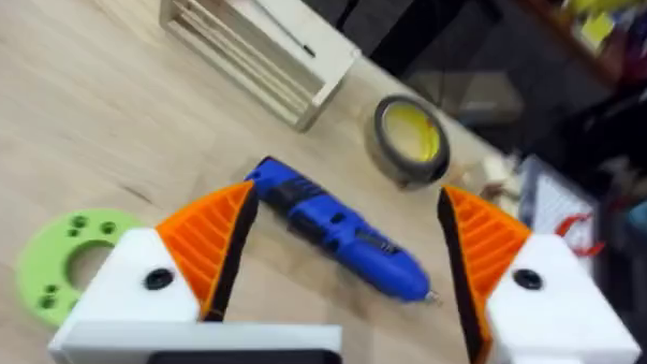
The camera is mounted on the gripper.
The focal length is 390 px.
[INFO] closer: the stubby bright-blue cylindrical screwdriver @ x=340, y=232 or the spot at pixel x=469, y=284: spot at pixel x=469, y=284
[INFO] nearer to lens (the white slatted wooden rack @ x=254, y=43 / the spot at pixel x=618, y=27): white slatted wooden rack @ x=254, y=43
[INFO] the spot at pixel x=303, y=82 distance to camera (centimetres): 40.9
[INFO] lens-to-spot at pixel x=356, y=261 distance (centimetres): 36.0
[INFO] closest to lens, the spot at pixel x=42, y=19 or the spot at pixel x=512, y=17: spot at pixel x=42, y=19
[INFO] the spot at pixel x=181, y=292 distance from viewpoint (centimetres): 14.4
